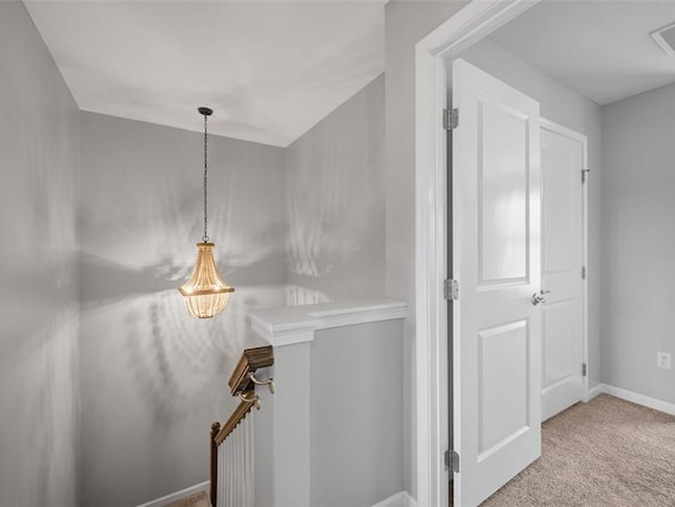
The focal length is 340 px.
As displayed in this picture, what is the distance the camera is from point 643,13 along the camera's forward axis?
1.80m

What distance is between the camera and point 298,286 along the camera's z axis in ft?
12.2

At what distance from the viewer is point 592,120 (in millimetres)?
2816

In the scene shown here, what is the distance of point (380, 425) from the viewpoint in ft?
5.17

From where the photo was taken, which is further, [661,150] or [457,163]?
[661,150]

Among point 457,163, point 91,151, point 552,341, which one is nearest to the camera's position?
point 457,163

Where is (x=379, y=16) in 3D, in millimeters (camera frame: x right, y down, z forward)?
(219, -1257, 1804)

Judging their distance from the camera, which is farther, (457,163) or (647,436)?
(647,436)

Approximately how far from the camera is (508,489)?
171cm

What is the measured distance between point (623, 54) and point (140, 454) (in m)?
4.96

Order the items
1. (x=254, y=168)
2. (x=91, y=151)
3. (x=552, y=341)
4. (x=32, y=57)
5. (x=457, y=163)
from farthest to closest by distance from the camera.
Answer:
(x=254, y=168), (x=91, y=151), (x=552, y=341), (x=32, y=57), (x=457, y=163)

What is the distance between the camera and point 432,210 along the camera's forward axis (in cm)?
147

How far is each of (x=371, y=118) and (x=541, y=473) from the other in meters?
2.41

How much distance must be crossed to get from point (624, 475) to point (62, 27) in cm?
395

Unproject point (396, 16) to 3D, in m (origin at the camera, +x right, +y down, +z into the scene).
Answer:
(0.29, -1.16, 1.66)

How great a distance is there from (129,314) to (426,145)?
3.14 metres

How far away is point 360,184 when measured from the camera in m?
2.62

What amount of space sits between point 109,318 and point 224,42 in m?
2.60

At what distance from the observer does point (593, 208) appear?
110 inches

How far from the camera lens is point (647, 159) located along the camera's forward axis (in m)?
2.61

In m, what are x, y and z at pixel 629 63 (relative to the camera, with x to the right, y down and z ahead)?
(1.92, -1.25, 2.26)

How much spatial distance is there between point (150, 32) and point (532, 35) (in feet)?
7.30
